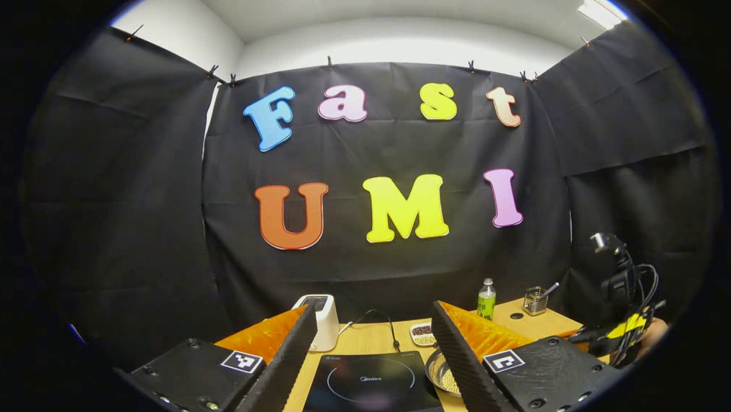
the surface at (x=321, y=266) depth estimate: 88 centimetres
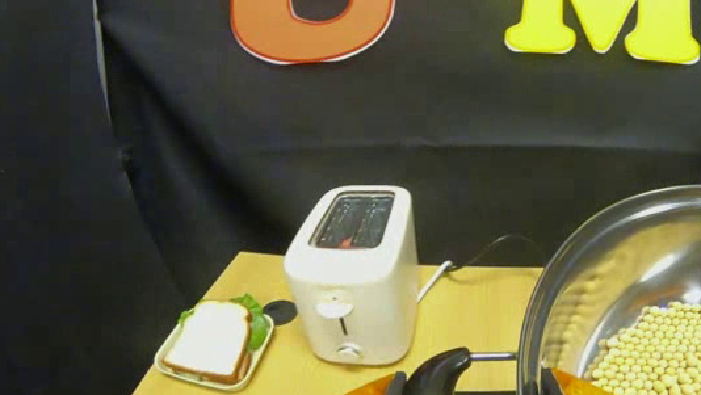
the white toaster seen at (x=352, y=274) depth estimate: 40 centimetres
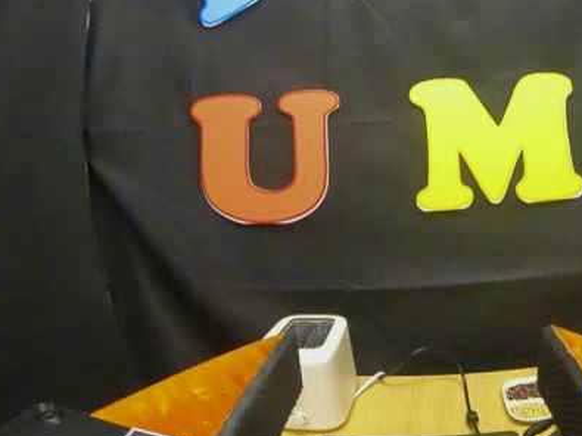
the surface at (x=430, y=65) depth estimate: 85 centimetres
